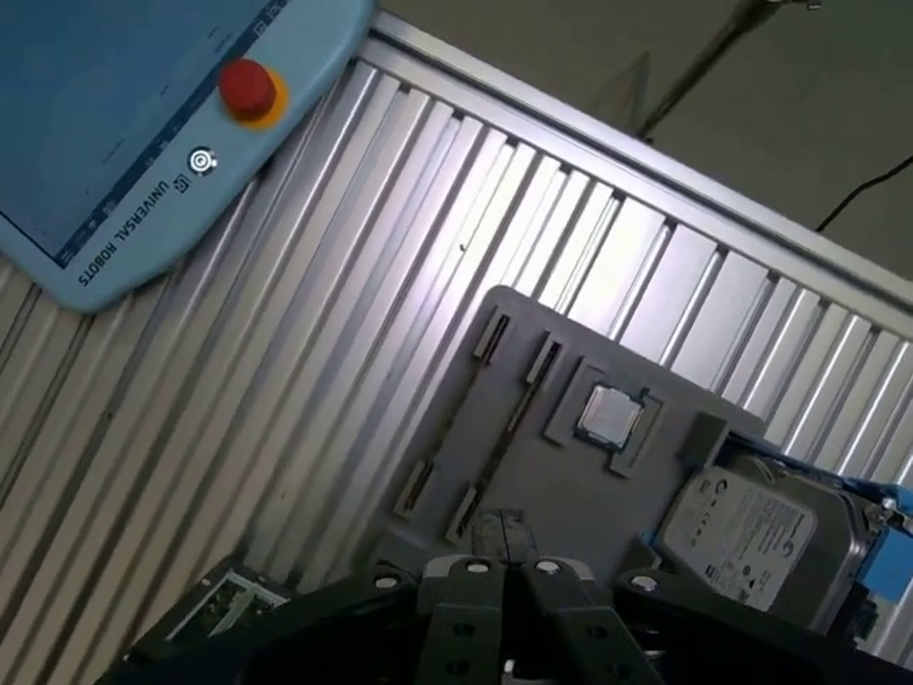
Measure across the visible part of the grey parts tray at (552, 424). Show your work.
Real size: about 16.6 cm
Edge pixels: (424, 415), (647, 530)
Apparent size = sqrt((647 - 424)^2 + (530 - 415)^2) = 251 px
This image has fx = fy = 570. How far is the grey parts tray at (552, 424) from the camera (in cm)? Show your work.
Distance = focal length * real size / apparent size = 570 * 16.6 / 251 = 37.7 cm
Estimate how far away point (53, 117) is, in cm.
33.5
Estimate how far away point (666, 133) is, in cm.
101.9
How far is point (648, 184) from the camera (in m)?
0.374
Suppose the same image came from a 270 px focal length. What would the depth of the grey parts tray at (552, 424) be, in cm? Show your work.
Distance = focal length * real size / apparent size = 270 * 16.6 / 251 = 17.9 cm
